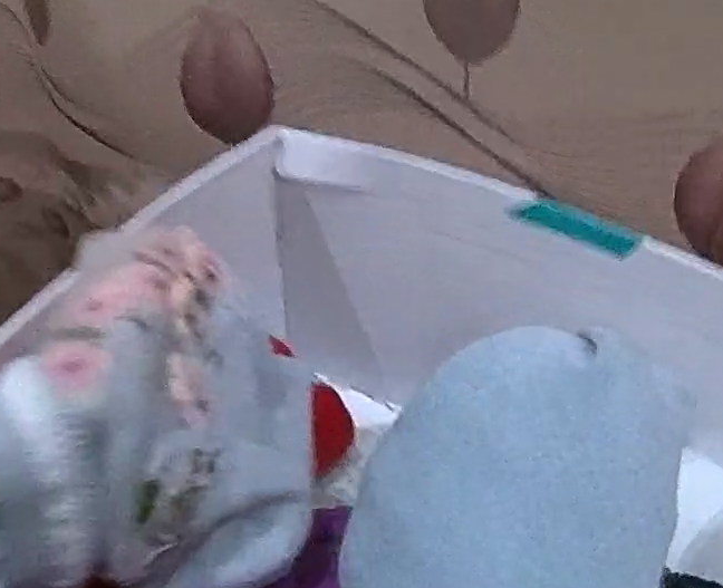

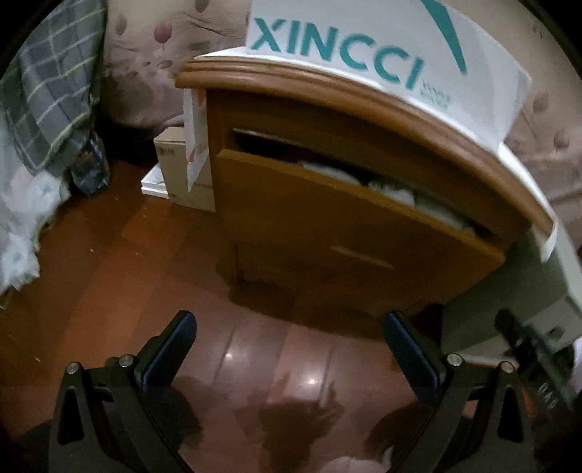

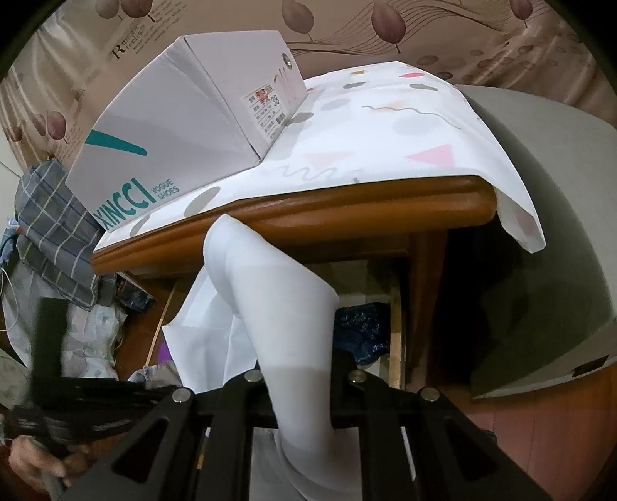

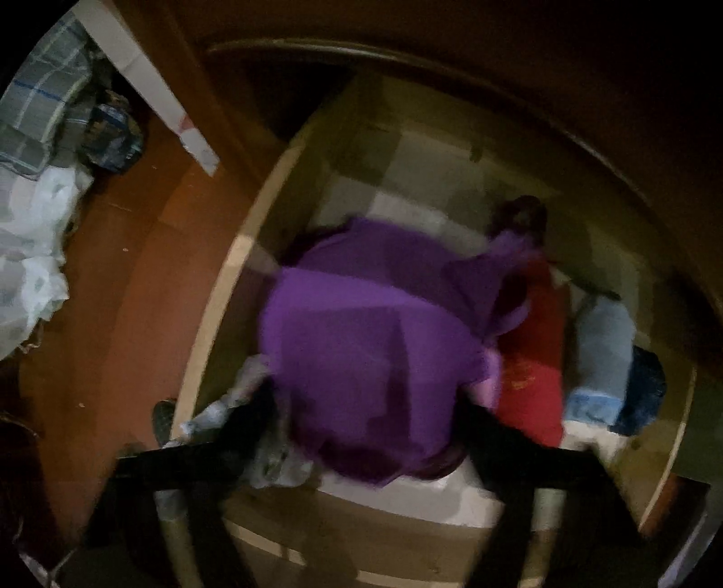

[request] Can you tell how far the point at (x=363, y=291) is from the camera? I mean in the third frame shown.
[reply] From the lens, the point at (x=363, y=291) is about 12.3 in away.
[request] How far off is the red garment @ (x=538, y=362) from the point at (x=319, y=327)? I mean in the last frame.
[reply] As the crow flies, the point at (x=319, y=327) to the red garment @ (x=538, y=362) is 4.4 in.
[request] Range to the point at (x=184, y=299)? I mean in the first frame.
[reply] Along the camera's viewing axis, the point at (x=184, y=299) is 4.8 in out.
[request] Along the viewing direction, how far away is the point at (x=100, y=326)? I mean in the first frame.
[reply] The photo places the point at (x=100, y=326) at a depth of 4.4 in.
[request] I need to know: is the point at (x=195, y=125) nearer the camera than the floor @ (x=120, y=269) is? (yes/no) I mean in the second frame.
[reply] yes
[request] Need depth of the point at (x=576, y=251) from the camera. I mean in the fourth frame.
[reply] The distance from the camera to the point at (x=576, y=251) comes out to 7.0 in.
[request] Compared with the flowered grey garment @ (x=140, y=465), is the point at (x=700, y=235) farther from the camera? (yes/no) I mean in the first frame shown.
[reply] yes
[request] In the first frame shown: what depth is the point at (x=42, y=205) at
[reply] Judging by eye, the point at (x=42, y=205) is 21.3 in from the camera.
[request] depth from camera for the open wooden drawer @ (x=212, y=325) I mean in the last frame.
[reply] The camera is separated from the open wooden drawer @ (x=212, y=325) by 4.3 in.
